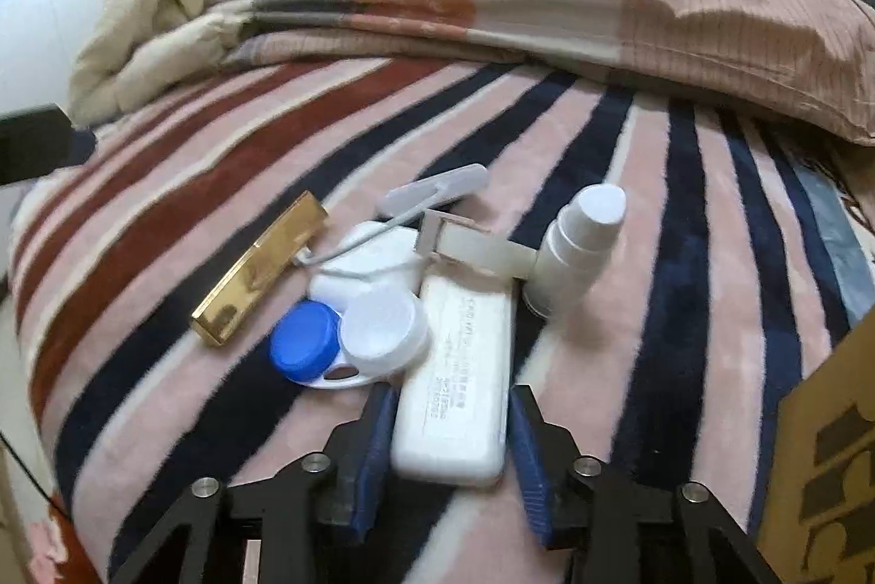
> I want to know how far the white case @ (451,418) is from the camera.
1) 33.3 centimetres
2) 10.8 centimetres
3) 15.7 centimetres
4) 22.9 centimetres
2
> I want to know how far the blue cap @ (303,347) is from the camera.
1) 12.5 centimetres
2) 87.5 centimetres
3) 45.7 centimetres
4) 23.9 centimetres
1
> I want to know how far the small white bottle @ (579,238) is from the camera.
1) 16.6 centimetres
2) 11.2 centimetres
2
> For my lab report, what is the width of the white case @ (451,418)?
3.2 centimetres
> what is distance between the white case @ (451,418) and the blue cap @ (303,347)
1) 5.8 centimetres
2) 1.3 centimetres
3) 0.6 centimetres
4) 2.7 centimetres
1
